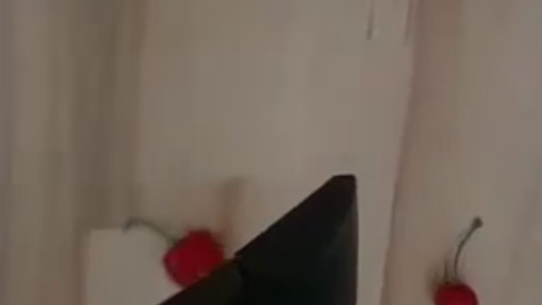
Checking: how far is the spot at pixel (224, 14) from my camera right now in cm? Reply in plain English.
27.0 cm or so.
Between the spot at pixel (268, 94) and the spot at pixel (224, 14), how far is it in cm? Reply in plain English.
Around 3.8 cm.
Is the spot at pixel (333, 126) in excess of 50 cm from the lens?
no
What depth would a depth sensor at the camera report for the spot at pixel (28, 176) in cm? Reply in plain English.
Close to 28.9 cm.
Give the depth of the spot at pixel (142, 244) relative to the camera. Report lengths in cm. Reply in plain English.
About 30.2 cm from the camera.
